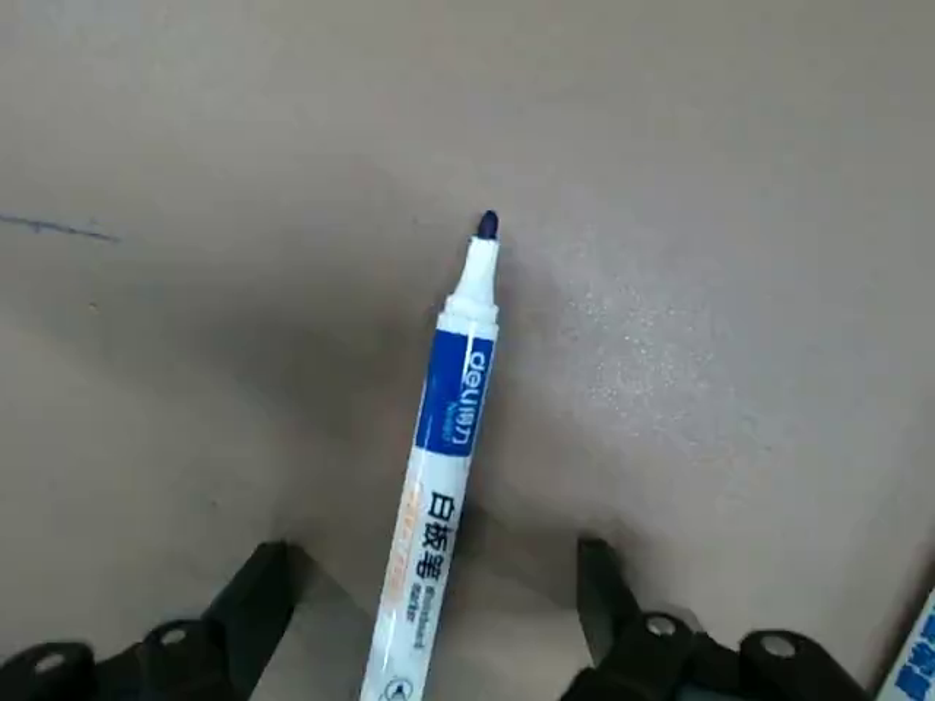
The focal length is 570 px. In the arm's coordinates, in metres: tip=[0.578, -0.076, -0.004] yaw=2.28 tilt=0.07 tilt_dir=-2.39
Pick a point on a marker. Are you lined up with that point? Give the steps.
Marker: at (465, 329)
Spot straight below the gripper: (438, 551)
Gap right in the image ≈ 0.008 m
Gap up in the image ≈ 0.062 m
Image right, in the arm's axes = (cos(yaw), sin(yaw)) = (cos(2.28), sin(2.28)) = (-0.651, 0.759)
Image up, in the arm's axes = (-sin(yaw), cos(yaw)) = (-0.759, -0.651)
Move = gap right * image right + gap up * image up = 0.008 * (-0.651, 0.759) + 0.062 * (-0.759, -0.651) = (-0.052, -0.034) m
Target = tip + move = (0.578, -0.076) + (-0.052, -0.034) = (0.526, -0.110) m
Distance to move = sqrt((-0.052)^2 + (-0.034)^2) = 0.062 m
Lined up (within 0.02 m)? 0.062 >= 0.02, so no
